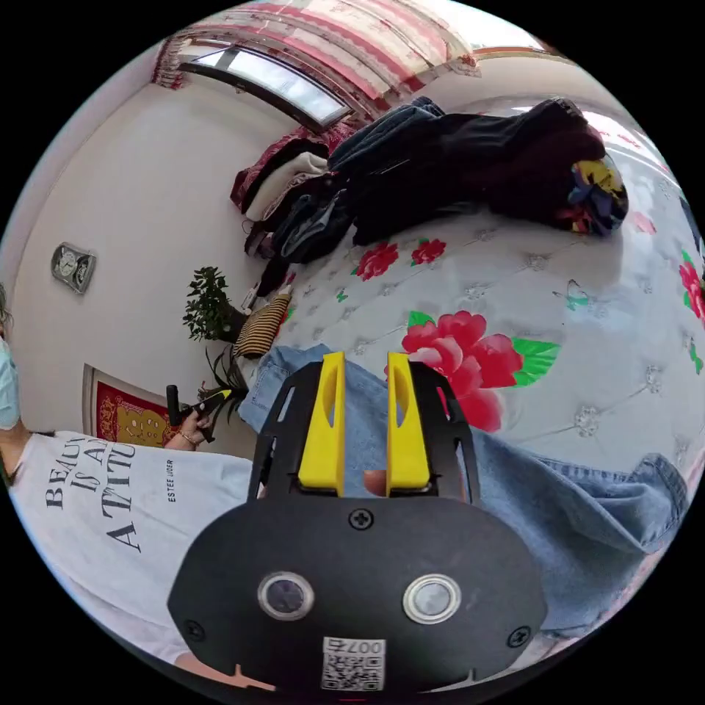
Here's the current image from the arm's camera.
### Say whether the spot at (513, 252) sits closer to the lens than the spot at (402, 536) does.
No

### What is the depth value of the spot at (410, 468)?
Approximately 0.061 m

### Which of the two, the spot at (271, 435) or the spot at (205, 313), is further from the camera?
The spot at (205, 313)

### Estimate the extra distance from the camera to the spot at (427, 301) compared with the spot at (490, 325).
Approximately 0.089 m

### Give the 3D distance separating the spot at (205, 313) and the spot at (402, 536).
Approximately 1.139 m

